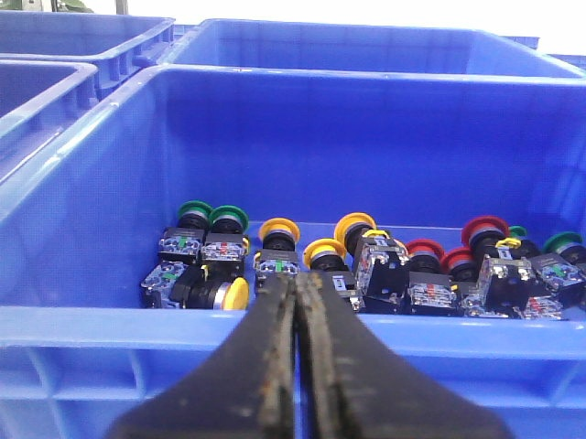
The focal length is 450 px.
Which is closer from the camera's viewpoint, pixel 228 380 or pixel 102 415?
pixel 228 380

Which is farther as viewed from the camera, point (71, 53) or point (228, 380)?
point (71, 53)

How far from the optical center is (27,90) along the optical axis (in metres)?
0.391

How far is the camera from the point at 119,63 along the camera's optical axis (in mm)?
448

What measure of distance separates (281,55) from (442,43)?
0.769ft

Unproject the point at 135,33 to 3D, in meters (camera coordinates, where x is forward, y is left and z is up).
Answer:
(0.637, 0.222, 0.235)

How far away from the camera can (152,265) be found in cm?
36.8

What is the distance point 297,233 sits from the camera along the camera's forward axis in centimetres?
40.9

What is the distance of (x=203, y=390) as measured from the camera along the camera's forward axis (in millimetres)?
63

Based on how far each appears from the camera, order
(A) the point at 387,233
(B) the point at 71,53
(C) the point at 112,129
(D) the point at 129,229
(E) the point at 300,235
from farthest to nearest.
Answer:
(B) the point at 71,53, (E) the point at 300,235, (A) the point at 387,233, (D) the point at 129,229, (C) the point at 112,129

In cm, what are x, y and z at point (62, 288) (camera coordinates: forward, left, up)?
(22.8, 11.6, -4.4)

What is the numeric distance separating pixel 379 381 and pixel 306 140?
1.200 feet

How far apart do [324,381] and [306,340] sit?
1.12 inches

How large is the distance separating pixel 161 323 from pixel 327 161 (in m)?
0.314

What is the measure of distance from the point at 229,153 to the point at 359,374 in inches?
14.64

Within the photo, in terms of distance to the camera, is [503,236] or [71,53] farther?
[71,53]

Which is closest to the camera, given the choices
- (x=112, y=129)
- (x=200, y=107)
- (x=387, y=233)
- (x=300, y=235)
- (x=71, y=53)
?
(x=112, y=129)

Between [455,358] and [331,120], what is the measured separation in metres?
0.294

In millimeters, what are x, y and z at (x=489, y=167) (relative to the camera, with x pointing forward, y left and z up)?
(438, -189, 32)

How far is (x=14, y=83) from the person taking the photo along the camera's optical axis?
389mm

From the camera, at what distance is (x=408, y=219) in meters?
0.465

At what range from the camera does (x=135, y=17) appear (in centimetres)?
63.0

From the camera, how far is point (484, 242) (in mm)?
371
